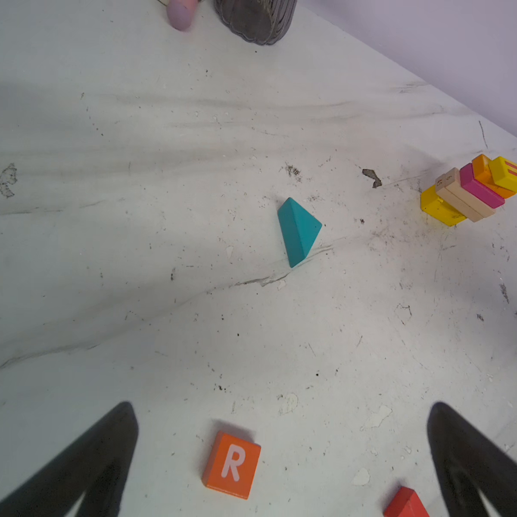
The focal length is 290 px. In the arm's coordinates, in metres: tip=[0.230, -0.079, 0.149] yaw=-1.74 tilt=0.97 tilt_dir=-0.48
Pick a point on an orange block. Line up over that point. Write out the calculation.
Orange block: pixel (233, 458)
Going straight down, the gripper lands at: (202, 412)
Error right in the image ~ 0.021 m
Error up in the image ~ -0.026 m
Image right, in the arm's axes = (cos(yaw), sin(yaw)) = (cos(-1.74), sin(-1.74)) = (-0.168, -0.986)
Image up, in the arm's axes = (-sin(yaw), cos(yaw)) = (0.986, -0.168)
Move = error right * image right + error up * image up = 0.021 * (-0.168, -0.986) + (-0.026) * (0.986, -0.168) = (-0.029, -0.016) m
New position = tip + move = (0.230, -0.079) + (-0.029, -0.016) = (0.201, -0.095) m
Distance to move = sqrt((-0.029)**2 + (-0.016)**2) = 0.033 m
Lined up to begin with (within 0.02 m)? 0.033 >= 0.02, so no
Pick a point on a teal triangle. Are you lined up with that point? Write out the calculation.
Teal triangle: pixel (299, 225)
Going straight down, the gripper lands at: (202, 412)
Error right in the image ~ 0.066 m
Error up in the image ~ 0.143 m
Image right, in the arm's axes = (cos(yaw), sin(yaw)) = (cos(-1.74), sin(-1.74)) = (-0.168, -0.986)
Image up, in the arm's axes = (-sin(yaw), cos(yaw)) = (0.986, -0.168)
Move = error right * image right + error up * image up = 0.066 * (-0.168, -0.986) + 0.143 * (0.986, -0.168) = (0.130, -0.089) m
New position = tip + move = (0.230, -0.079) + (0.130, -0.089) = (0.360, -0.168) m
Distance to move = sqrt(0.130**2 + (-0.089)**2) = 0.158 m
Lined up (within 0.02 m)? 0.158 >= 0.02, so no
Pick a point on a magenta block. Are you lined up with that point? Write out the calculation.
Magenta block: pixel (471, 185)
Going straight down, the gripper lands at: (202, 412)
Error right in the image ~ 0.285 m
Error up in the image ~ 0.227 m
Image right, in the arm's axes = (cos(yaw), sin(yaw)) = (cos(-1.74), sin(-1.74)) = (-0.168, -0.986)
Image up, in the arm's axes = (-sin(yaw), cos(yaw)) = (0.986, -0.168)
Move = error right * image right + error up * image up = 0.285 * (-0.168, -0.986) + 0.227 * (0.986, -0.168) = (0.176, -0.319) m
New position = tip + move = (0.230, -0.079) + (0.176, -0.319) = (0.406, -0.398) m
Distance to move = sqrt(0.176**2 + (-0.319)**2) = 0.364 m
Lined up (within 0.02 m)? 0.364 >= 0.02, so no
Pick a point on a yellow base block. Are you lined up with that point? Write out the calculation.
Yellow base block: pixel (437, 207)
Going straight down, the gripper lands at: (202, 412)
Error right in the image ~ 0.286 m
Error up in the image ~ 0.228 m
Image right, in the arm's axes = (cos(yaw), sin(yaw)) = (cos(-1.74), sin(-1.74)) = (-0.168, -0.986)
Image up, in the arm's axes = (-sin(yaw), cos(yaw)) = (0.986, -0.168)
Move = error right * image right + error up * image up = 0.286 * (-0.168, -0.986) + 0.228 * (0.986, -0.168) = (0.177, -0.320) m
New position = tip + move = (0.230, -0.079) + (0.177, -0.320) = (0.407, -0.399) m
Distance to move = sqrt(0.177**2 + (-0.320)**2) = 0.366 m
Lined up (within 0.02 m)? 0.366 >= 0.02, so no
